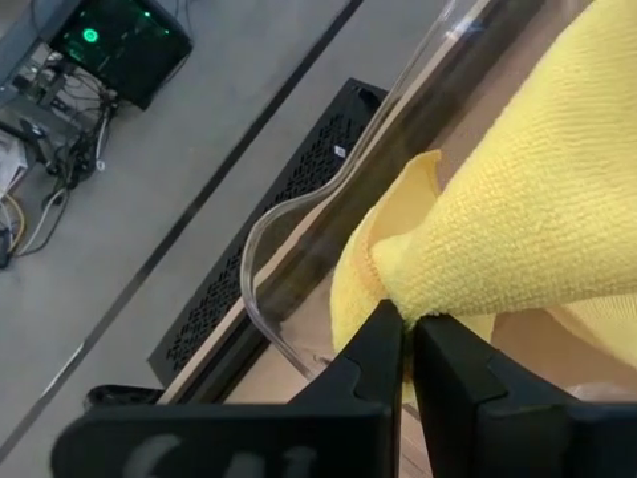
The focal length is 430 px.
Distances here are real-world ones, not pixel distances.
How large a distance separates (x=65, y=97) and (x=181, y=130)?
3.198ft

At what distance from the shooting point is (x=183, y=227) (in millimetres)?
1825

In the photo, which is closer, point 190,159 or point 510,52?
point 510,52

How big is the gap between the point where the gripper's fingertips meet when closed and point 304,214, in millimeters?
173

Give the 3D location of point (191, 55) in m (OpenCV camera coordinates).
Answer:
(-0.649, -0.951, 2.301)

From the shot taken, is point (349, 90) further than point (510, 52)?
Yes

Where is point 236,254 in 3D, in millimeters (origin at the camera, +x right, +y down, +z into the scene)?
(-132, 25, 724)

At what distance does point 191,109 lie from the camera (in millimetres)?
2106

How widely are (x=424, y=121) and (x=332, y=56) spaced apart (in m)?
1.565

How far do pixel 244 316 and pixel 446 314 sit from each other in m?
0.198

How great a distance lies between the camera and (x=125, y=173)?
2232 millimetres

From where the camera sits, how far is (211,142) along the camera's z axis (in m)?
1.920

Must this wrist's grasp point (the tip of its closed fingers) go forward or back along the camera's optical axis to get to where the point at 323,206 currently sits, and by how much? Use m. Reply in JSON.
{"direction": "forward", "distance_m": 0.158}

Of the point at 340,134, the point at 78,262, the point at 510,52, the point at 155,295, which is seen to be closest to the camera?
the point at 510,52

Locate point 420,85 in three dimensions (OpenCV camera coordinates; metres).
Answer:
(0.063, -0.095, 0.261)

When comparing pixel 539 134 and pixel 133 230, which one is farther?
pixel 133 230

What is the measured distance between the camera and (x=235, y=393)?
0.273 meters

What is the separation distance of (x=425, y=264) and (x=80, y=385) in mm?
2078

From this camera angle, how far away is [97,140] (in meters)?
2.478

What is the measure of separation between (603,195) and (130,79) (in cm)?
252.9

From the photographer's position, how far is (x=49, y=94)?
2.498 metres

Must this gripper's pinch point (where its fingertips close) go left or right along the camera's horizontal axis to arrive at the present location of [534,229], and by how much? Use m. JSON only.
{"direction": "right", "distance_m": 0.025}

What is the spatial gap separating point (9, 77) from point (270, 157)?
1528 mm

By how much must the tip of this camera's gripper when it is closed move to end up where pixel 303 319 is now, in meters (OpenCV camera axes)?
(-0.030, 0.029, 0.157)

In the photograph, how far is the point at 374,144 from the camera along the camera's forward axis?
261 mm

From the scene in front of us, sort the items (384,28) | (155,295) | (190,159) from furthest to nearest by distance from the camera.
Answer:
(190,159) > (155,295) > (384,28)

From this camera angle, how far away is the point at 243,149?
1785mm
